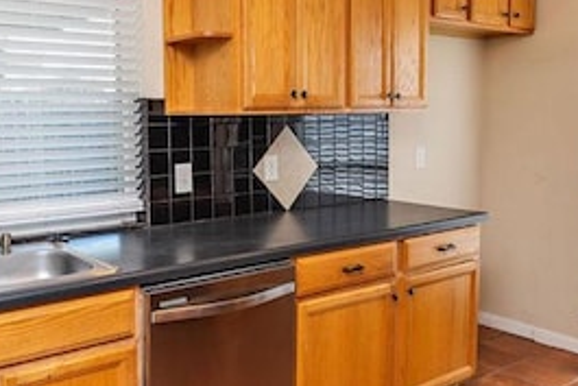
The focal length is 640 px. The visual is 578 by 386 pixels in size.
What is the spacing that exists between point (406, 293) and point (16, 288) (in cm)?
164

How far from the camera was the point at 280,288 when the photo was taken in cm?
225

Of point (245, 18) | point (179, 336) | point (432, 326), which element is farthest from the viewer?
point (432, 326)

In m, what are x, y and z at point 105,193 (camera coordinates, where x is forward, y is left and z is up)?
(2.51, 0.75, 0.00)

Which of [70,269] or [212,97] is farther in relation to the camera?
[212,97]

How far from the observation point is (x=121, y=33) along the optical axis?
2479 mm

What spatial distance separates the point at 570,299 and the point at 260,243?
88.8 inches

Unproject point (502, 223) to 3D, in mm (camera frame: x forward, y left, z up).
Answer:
(4074, -1283, -182)

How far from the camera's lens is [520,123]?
3928 millimetres

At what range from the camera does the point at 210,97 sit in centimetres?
255

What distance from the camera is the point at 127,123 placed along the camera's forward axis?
2.54m

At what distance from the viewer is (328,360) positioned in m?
2.49

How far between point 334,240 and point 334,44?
86cm

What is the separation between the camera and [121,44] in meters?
2.48

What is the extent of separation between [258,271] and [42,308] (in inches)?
29.3

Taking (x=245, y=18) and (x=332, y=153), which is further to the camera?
(x=332, y=153)

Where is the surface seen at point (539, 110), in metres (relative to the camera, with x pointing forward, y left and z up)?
(3.84, -1.42, 0.48)

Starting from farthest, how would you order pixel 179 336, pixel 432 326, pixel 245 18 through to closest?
pixel 432 326
pixel 245 18
pixel 179 336

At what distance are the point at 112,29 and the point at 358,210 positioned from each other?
4.82 ft

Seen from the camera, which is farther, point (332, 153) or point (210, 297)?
point (332, 153)

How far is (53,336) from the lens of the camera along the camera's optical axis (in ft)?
5.70

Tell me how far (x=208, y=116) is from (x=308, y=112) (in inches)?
17.3

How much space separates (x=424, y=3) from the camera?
122 inches
